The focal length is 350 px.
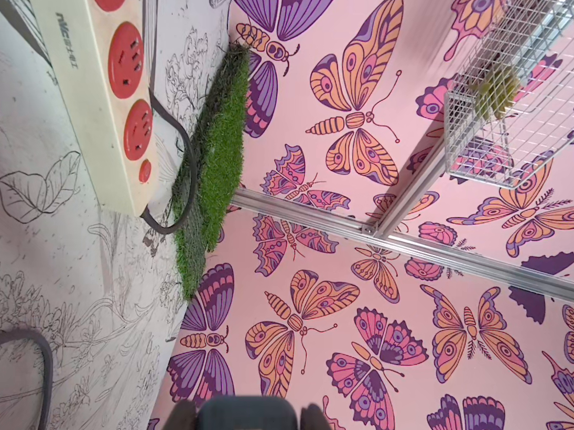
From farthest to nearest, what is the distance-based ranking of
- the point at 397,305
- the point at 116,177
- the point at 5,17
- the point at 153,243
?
the point at 397,305, the point at 153,243, the point at 116,177, the point at 5,17

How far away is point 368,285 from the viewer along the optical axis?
2.822 ft

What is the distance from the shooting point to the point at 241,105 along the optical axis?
0.587 meters

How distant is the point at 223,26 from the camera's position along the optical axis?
0.483m

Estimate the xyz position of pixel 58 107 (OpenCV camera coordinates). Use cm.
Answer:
(-12.5, -5.5, 18.2)

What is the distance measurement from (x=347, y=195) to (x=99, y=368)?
634 mm

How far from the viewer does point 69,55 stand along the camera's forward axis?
0.164 metres

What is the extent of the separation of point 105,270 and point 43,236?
0.099 meters

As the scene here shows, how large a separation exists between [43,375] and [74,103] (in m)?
0.176

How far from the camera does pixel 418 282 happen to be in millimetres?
890

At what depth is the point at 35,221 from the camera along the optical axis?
0.184 m

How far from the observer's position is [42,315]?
210mm

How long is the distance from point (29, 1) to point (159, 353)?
1.730ft

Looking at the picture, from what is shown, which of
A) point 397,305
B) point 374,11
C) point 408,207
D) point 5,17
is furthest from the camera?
point 397,305

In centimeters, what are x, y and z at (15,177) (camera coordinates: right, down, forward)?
(-13.4, -1.7, 16.2)

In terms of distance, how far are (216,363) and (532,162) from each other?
69.1 centimetres

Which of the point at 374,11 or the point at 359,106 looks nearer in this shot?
the point at 374,11

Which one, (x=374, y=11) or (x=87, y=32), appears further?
(x=374, y=11)

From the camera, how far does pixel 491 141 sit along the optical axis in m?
0.649

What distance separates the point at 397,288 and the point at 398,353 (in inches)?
5.66

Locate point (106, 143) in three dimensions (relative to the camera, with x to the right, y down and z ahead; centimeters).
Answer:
(-10.9, -4.0, 20.2)

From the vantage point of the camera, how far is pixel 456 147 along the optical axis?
21.69 inches

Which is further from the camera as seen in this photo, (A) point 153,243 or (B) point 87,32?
(A) point 153,243
